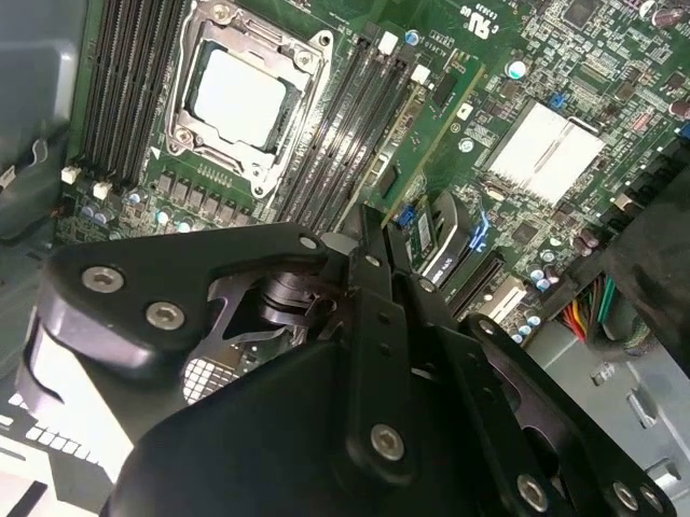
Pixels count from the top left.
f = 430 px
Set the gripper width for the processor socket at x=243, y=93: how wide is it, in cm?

7.6 centimetres

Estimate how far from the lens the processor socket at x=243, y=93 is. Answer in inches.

9.0 inches

